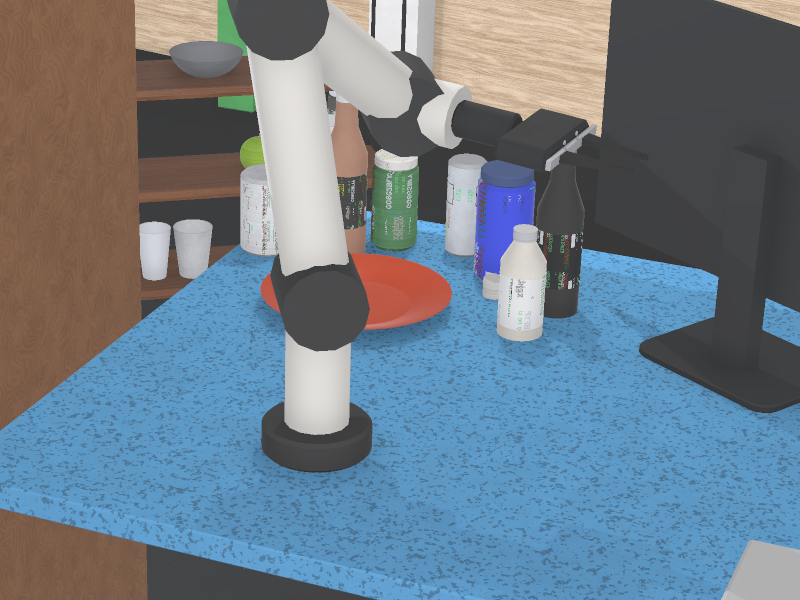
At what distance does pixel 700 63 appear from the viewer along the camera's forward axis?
7.892 ft

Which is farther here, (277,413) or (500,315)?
(500,315)

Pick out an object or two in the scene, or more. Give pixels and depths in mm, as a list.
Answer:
- cylinder (491, 286): 2625 mm
- jar (394, 201): 2735 mm

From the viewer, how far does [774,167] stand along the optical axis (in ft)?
7.66

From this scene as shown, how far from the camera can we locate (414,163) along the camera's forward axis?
107.50 inches

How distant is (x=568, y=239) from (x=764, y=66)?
0.35 m

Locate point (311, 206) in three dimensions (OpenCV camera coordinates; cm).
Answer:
(-9.1, -9.7, 208.6)

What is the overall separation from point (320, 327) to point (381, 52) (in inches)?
11.89

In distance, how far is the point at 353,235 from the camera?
2740mm

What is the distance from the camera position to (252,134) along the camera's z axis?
5727mm

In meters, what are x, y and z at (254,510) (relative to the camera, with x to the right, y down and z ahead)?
(-0.152, 0.220, 2.111)

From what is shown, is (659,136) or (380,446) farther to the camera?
(659,136)

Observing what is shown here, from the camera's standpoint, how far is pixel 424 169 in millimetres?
5508

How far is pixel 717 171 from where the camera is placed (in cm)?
242.4

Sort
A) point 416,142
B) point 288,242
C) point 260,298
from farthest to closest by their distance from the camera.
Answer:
1. point 260,298
2. point 416,142
3. point 288,242

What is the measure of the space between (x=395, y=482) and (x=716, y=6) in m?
0.68

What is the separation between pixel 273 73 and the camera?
2025 millimetres

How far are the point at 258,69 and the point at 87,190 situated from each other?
928 millimetres
